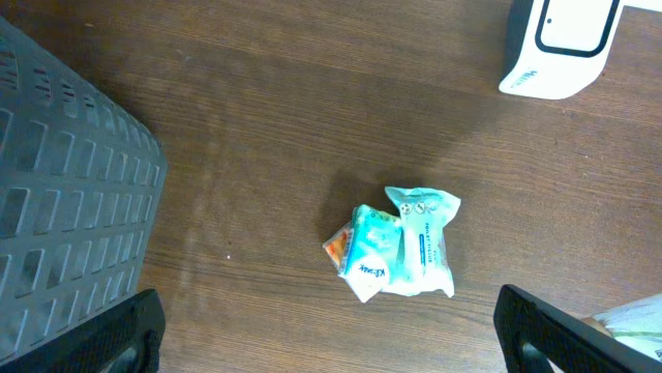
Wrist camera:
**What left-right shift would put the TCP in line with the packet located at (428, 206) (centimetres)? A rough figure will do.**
10 centimetres right

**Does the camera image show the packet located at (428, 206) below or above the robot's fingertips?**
above

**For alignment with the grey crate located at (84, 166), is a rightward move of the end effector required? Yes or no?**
no

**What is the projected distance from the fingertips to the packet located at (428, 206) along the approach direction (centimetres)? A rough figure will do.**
approx. 24 centimetres

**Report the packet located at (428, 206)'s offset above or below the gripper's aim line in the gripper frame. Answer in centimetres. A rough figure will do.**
10 centimetres down

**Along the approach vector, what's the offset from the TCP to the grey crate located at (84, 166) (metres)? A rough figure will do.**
approx. 0.14 metres

